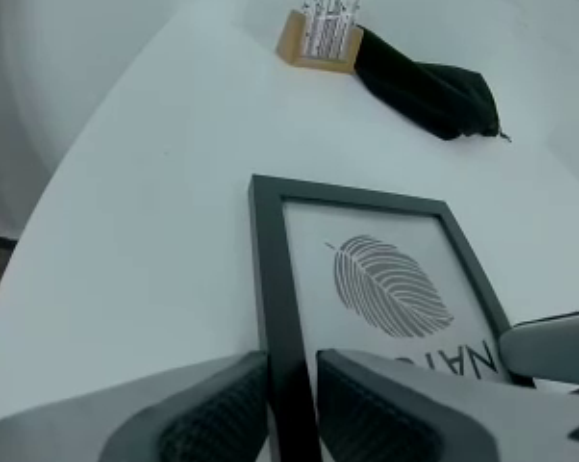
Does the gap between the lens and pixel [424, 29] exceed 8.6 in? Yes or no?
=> Yes
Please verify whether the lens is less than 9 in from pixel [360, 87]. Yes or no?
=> No
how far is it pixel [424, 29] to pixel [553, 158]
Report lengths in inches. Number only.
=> 18.6
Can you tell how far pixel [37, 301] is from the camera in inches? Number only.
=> 3.9
